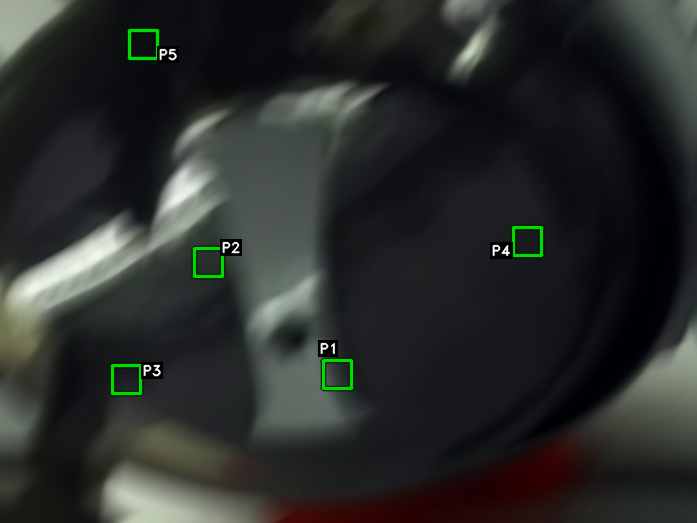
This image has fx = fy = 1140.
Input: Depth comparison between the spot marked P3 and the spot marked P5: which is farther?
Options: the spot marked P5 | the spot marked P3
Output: the spot marked P3
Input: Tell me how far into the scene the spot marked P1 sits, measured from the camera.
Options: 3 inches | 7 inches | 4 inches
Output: 7 inches
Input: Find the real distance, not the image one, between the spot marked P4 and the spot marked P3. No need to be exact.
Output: 3 inches.
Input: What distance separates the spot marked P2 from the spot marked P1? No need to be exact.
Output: 1 inch.
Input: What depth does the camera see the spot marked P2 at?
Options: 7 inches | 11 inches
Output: 7 inches
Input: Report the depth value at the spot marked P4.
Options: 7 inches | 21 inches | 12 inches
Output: 7 inches
